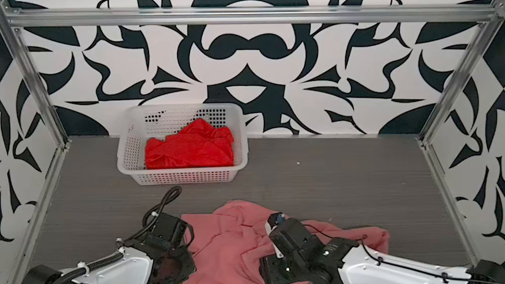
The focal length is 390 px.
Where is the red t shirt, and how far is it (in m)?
(200, 144), 1.139 m
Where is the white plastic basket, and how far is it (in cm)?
(159, 143), 118.8 cm
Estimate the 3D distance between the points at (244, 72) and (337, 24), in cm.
27.9
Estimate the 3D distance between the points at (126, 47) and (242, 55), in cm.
31.6
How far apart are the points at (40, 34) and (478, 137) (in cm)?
120.3
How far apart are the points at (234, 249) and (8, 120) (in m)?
0.674
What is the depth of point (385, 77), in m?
1.127
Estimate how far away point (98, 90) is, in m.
1.143
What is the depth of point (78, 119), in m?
1.229
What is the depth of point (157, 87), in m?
1.140
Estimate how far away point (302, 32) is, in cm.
101.5
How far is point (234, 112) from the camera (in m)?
1.181
